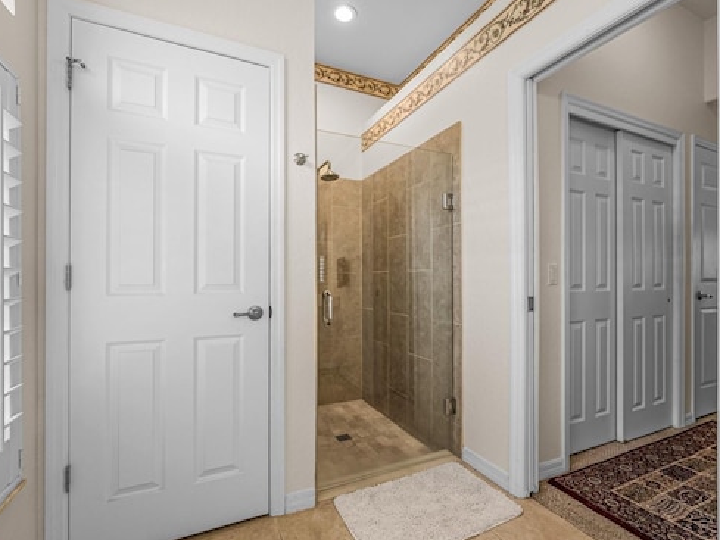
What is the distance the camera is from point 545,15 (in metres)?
1.80

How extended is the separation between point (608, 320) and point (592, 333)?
0.17 metres

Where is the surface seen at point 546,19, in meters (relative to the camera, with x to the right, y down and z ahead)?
(0.86, -1.14, 1.79)

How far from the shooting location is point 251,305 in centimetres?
174

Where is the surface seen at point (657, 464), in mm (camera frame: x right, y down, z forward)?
(1698, 1108, 2124)

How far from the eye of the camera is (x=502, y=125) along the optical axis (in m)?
2.00

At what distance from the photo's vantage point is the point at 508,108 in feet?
6.42

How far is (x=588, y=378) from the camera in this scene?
2.31m

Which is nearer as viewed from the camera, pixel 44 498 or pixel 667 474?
pixel 44 498

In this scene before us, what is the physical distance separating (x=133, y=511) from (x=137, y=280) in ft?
2.94

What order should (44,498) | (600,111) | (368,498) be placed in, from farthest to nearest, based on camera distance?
(600,111) > (368,498) > (44,498)

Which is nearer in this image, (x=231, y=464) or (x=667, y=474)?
(x=231, y=464)

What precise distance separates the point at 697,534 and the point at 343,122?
11.1 ft

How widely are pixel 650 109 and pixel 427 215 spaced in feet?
5.27

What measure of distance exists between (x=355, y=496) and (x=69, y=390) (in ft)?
4.27

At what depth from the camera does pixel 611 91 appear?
2333 mm

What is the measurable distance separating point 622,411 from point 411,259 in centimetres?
165

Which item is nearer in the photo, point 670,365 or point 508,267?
point 508,267

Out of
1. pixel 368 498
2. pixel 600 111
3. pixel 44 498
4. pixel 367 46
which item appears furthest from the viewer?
pixel 367 46

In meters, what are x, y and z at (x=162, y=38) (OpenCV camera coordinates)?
(-0.77, -0.91, 1.64)

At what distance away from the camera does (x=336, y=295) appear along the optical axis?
230 cm

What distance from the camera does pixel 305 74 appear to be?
1.88 metres

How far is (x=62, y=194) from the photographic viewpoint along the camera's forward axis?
4.85ft
